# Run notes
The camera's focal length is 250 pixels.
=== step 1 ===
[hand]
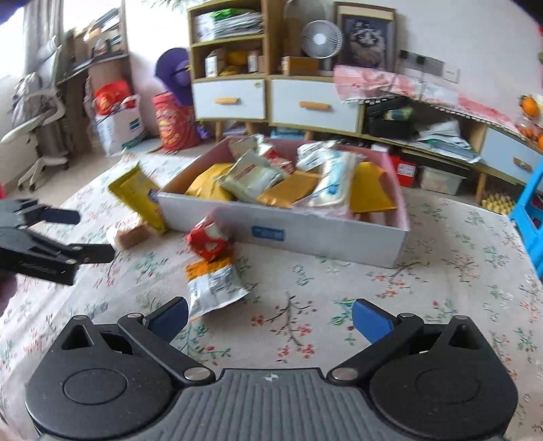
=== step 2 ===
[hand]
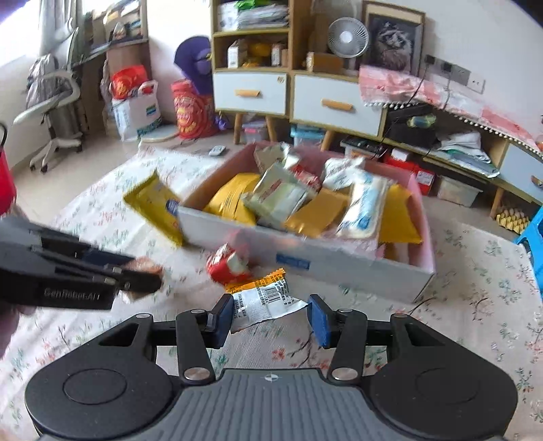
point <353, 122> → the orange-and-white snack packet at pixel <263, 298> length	96 centimeters.
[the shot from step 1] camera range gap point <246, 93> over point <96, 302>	76 centimeters.
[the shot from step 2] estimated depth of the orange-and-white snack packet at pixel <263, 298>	14 centimeters.
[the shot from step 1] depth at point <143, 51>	118 centimeters.
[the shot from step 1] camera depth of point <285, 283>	22 centimeters.
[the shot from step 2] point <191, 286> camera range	23 centimeters.
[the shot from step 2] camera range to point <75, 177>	113 centimeters.
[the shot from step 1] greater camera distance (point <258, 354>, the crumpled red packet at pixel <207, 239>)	The crumpled red packet at pixel <207, 239>.
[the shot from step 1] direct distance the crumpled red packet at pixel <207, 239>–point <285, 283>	8 centimeters.
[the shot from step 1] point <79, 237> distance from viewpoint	28 centimeters.
